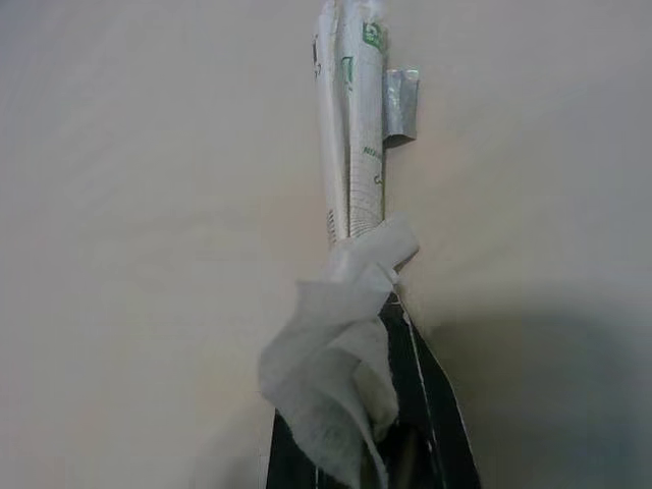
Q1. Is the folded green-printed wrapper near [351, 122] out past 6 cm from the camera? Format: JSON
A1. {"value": true}

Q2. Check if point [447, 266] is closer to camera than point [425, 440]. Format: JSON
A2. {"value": false}

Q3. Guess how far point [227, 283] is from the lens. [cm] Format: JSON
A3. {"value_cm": 15.2}

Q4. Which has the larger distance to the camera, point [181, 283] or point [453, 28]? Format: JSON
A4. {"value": "point [181, 283]"}

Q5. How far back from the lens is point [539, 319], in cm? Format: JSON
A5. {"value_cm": 9.2}

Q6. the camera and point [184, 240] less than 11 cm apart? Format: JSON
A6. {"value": false}

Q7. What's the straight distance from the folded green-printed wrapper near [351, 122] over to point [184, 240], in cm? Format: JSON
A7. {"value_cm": 9.5}

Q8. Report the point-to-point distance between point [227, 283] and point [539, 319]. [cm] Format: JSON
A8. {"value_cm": 10.4}

